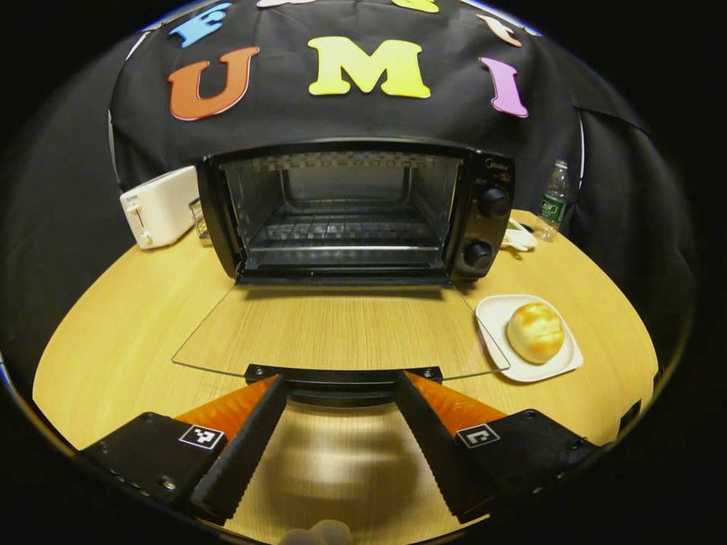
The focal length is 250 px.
What distance separates the spot at <516, 367> from the camera (centimetres)? Number only.
Answer:
19.2
Guess how far the white toaster at <159, 206> is from the lens. [centimetres] Number only.
Answer:
31.5
Distance of the black electric oven at <347, 212> from camera < 60 centimetres? (Y/N)
Answer:
Y
Tell me the distance between the camera and the golden bun at <535, 331>. [centimetres] Number only.
Answer:
18.6
